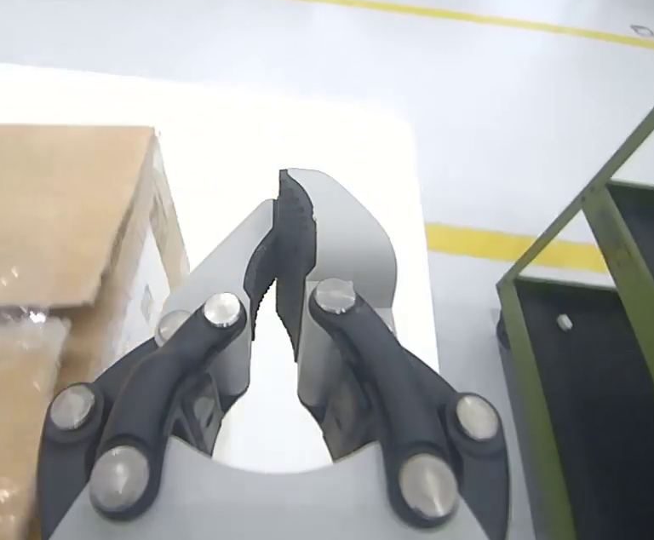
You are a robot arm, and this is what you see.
**how far is pixel (193,189) from pixel (551,132) in real life
Options: 1564 centimetres | 721 centimetres | 153 centimetres | 333 centimetres**
153 centimetres

**How far does pixel (561,470) lie from the point of view of this shot?
Options: 18 centimetres | 37 centimetres | 163 centimetres | 78 centimetres**
78 centimetres

**Give the 3D distance separating pixel (585,363) and pixel (419,85).
Options: 64 centimetres | 115 centimetres**
115 centimetres

**What's the depth to pixel (457,126)?
Options: 210 centimetres | 146 centimetres**
146 centimetres

**Estimate the distance between the camera and pixel (419,85).
Options: 47 centimetres | 86 centimetres | 157 centimetres | 26 centimetres**
157 centimetres

**what is distance of pixel (585,363) to the camera
Options: 152 centimetres | 90 centimetres**
90 centimetres

